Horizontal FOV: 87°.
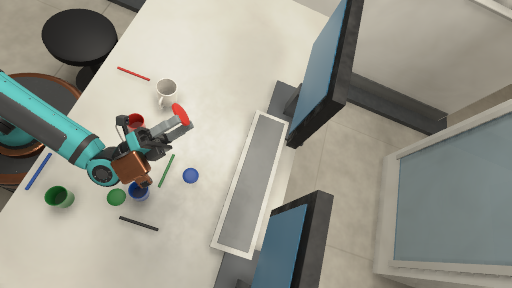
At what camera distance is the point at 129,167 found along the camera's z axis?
620mm

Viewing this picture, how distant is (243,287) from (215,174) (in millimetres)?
425

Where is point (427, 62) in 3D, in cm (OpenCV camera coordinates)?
(128.9, -61.3, 204.8)

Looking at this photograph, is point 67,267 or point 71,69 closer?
point 67,267

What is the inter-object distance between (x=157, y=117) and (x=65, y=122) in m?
0.477

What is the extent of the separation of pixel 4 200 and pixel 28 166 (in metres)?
0.532

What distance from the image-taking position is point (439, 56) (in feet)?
6.480

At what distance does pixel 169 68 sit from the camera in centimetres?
120.8

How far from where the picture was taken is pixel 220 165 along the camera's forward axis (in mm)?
1110

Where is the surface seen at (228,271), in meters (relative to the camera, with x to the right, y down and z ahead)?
(-0.097, 0.449, 0.960)

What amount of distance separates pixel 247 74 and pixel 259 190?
0.565 metres

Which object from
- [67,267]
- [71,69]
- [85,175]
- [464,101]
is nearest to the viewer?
[67,267]

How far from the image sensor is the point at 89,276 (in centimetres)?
87.2

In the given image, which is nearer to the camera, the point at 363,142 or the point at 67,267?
the point at 67,267

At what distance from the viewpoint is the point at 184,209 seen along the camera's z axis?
1015 mm

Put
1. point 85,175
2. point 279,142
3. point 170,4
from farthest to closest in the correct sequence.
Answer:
point 170,4
point 279,142
point 85,175

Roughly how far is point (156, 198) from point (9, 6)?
208.2 centimetres

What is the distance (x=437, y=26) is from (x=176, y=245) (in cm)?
202.8

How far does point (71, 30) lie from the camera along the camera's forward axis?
1.468 m

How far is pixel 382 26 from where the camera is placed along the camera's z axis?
1.896m

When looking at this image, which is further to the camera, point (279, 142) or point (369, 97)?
point (369, 97)

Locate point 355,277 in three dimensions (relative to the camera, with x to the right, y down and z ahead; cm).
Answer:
(69.4, 93.1, 190.0)

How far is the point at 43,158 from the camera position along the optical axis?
37.70 inches
